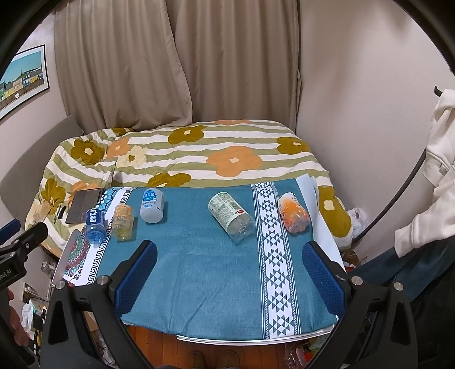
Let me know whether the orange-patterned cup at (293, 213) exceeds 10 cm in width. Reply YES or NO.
NO
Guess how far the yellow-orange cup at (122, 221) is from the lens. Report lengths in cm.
The depth is 36.6 cm.
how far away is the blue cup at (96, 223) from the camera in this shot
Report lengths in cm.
It's 35.6 cm away.
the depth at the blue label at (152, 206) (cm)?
39.5 cm, roughly.
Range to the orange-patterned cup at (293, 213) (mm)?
Looks like 365 mm.
